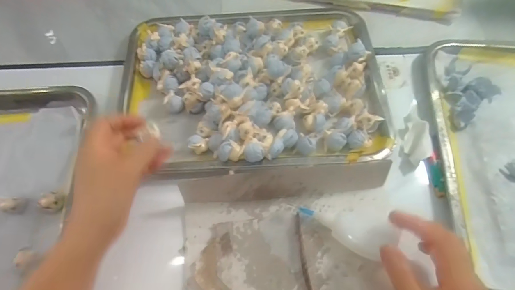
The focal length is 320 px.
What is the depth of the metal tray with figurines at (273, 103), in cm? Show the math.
Edges: (118, 105), (383, 81)
True size ≈ 35.8 cm
Size in the image = sqrt((383 - 118)^2 + (105 - 81)^2) = 266 px
Depth = focal length * true size / size in the image = 320 * 35.8 / 266 = 43.1 cm
